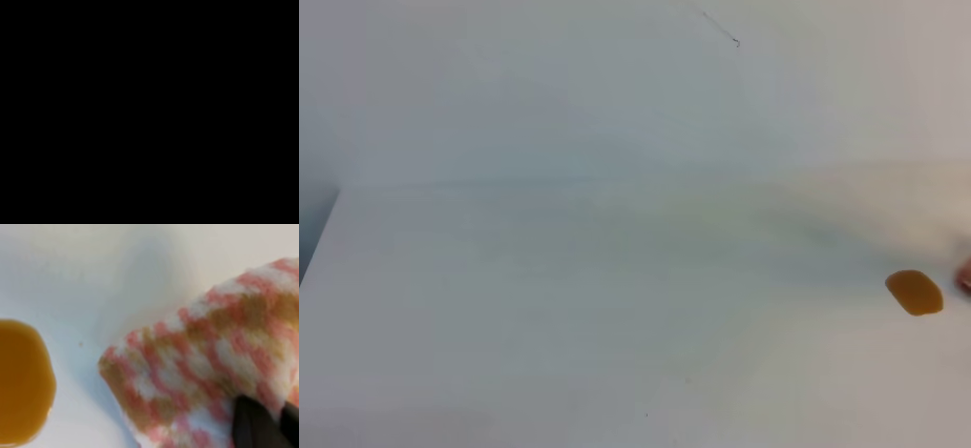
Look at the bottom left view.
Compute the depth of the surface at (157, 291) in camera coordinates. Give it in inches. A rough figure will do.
7 in
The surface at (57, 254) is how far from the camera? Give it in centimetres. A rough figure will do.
17 cm
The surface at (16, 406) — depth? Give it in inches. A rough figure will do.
6 in
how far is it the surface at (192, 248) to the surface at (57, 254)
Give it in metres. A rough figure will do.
0.09 m
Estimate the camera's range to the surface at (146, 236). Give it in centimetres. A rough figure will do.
18 cm
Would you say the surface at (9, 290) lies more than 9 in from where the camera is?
no
